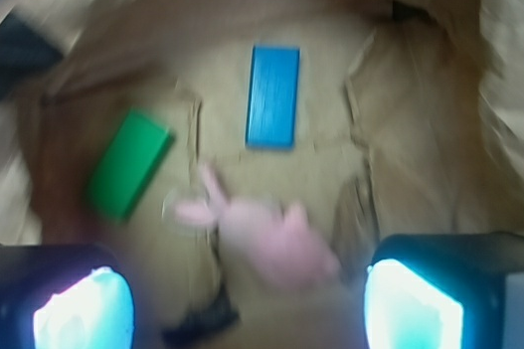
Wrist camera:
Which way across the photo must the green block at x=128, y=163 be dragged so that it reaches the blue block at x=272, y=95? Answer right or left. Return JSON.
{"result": "right"}

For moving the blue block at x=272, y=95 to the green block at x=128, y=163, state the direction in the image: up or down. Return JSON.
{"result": "down"}

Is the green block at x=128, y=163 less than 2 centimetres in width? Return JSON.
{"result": false}

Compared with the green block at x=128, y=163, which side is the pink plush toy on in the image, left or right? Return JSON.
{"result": "right"}

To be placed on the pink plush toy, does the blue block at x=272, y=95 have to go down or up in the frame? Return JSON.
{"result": "down"}

